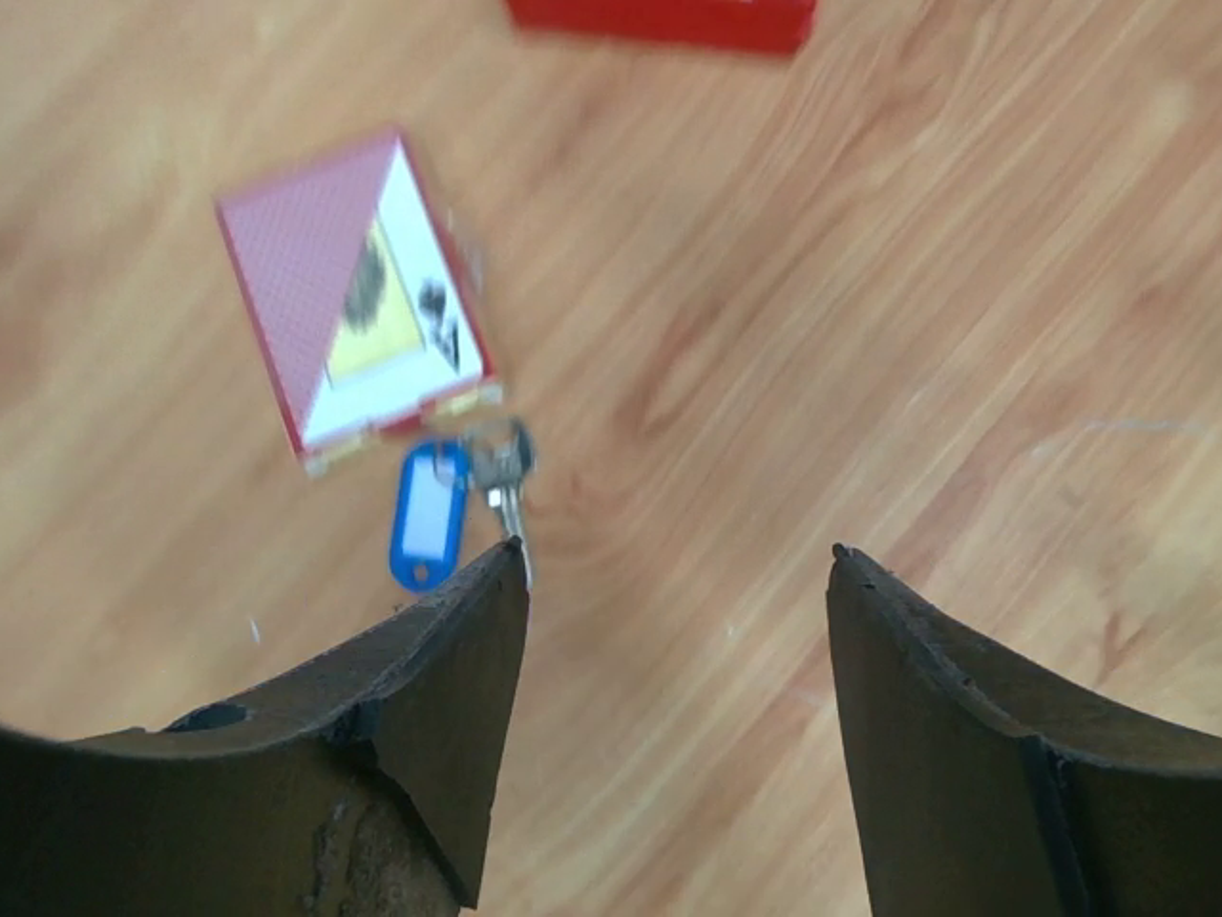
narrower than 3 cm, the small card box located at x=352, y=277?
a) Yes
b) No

b

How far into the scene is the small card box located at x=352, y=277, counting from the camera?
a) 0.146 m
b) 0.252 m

b

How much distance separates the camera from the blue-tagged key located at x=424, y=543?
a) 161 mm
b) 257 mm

b

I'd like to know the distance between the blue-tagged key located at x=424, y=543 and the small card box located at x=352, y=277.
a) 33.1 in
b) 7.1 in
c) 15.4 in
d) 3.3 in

d

